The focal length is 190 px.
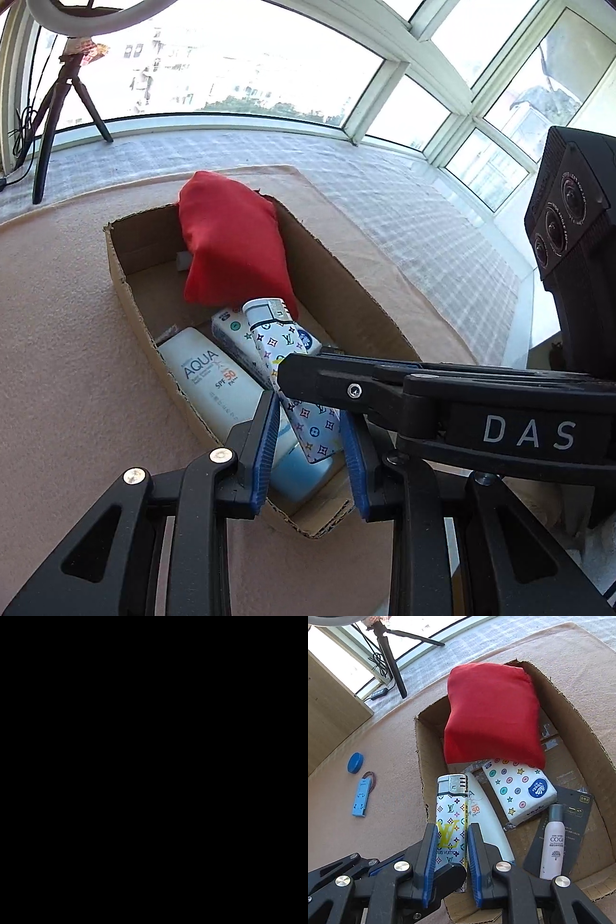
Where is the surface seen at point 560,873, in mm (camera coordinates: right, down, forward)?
(92, 93, 144)

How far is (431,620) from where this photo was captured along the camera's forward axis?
1.402ft

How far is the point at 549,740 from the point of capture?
217mm

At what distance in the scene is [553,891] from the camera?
6.2cm

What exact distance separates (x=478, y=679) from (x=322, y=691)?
420mm

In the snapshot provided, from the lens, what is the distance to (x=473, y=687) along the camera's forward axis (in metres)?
0.190

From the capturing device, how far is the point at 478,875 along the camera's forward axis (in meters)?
0.074

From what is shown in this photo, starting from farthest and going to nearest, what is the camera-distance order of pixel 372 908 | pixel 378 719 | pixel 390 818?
1. pixel 378 719
2. pixel 390 818
3. pixel 372 908

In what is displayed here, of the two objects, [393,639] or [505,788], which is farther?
[393,639]

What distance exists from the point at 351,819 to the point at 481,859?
0.350 m

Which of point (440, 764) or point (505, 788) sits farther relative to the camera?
point (440, 764)

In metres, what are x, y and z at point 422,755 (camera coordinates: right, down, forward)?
(-0.046, -0.018, 0.225)

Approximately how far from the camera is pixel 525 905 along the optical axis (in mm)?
55

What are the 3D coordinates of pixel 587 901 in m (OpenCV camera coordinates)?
(0.050, 0.050, 0.051)

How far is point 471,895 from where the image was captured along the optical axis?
17.1 centimetres

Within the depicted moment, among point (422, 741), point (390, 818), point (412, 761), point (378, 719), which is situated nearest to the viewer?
point (422, 741)

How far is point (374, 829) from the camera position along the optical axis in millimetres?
300

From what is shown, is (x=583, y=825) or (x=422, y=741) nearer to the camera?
(x=583, y=825)

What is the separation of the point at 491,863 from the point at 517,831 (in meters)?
0.117

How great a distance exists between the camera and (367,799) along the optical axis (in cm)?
33.3

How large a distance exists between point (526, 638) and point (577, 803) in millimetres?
338

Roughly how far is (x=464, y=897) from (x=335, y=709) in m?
0.511

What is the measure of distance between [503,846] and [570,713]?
14.3cm
